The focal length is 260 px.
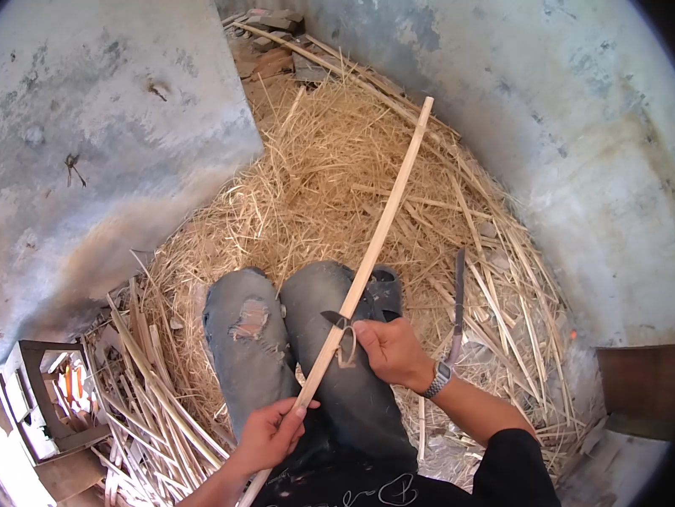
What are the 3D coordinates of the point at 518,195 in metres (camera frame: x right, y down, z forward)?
(0.723, -0.227, 0.837)

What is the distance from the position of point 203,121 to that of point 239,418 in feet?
2.161

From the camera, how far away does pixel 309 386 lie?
309mm

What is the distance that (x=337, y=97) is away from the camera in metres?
0.867

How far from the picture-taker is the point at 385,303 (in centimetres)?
75.9

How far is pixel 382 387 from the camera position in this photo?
36.0cm

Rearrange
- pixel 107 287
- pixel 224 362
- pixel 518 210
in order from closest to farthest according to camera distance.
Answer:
pixel 224 362 < pixel 107 287 < pixel 518 210

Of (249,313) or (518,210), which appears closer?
(249,313)

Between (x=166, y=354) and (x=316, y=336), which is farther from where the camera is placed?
(x=166, y=354)

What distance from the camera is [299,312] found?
34.1 cm

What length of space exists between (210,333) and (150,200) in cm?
53.0

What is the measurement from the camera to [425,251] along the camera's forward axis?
0.808 metres

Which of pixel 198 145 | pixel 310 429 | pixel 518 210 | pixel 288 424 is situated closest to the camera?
pixel 288 424

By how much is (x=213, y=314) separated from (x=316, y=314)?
0.141m

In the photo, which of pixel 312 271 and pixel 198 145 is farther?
pixel 198 145

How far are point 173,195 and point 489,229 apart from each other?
1.077m

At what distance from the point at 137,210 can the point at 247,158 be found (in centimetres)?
39.2

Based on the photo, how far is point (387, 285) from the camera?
763 mm

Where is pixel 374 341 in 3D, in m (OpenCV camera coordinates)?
(0.048, 0.113, 0.321)

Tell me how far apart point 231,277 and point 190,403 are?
710 mm

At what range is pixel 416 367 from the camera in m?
0.320

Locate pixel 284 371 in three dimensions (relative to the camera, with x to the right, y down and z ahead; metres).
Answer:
(-0.073, 0.167, 0.338)

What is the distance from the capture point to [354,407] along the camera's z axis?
33.7 cm
